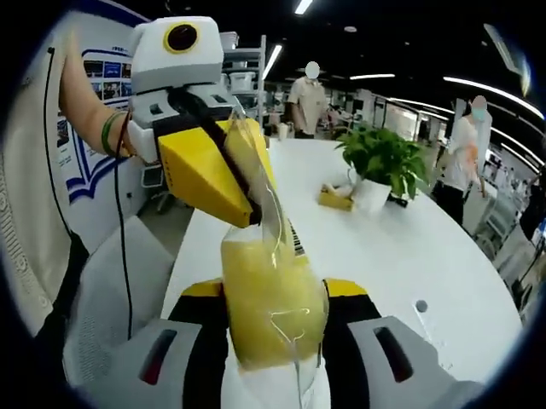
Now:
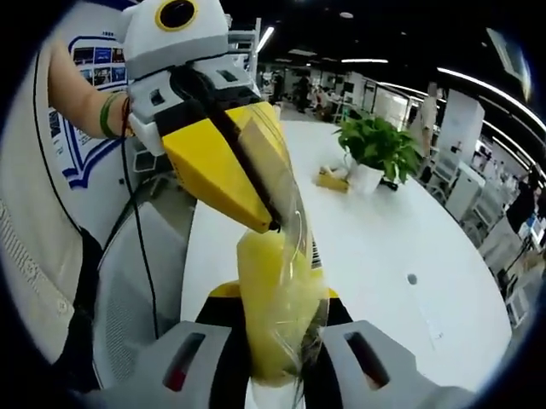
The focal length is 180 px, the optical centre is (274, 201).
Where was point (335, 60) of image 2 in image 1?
[344, 78]
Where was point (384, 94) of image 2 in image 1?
[394, 110]
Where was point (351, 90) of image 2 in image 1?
[360, 108]
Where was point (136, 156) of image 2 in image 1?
[144, 171]
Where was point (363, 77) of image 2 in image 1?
[372, 94]
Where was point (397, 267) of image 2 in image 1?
[403, 293]
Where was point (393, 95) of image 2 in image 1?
[403, 110]
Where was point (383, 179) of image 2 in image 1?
[391, 195]
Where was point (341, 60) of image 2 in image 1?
[350, 78]
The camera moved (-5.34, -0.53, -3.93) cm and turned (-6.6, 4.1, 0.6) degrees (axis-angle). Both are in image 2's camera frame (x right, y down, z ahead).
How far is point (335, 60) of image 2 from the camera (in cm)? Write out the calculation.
Same point in image 1: (344, 78)
Lens distortion: too large to triangulate
Depth ~ 429.4 cm
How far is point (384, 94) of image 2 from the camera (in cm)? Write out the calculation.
Same point in image 1: (394, 110)
Lens distortion: too large to triangulate
Depth ~ 421.1 cm
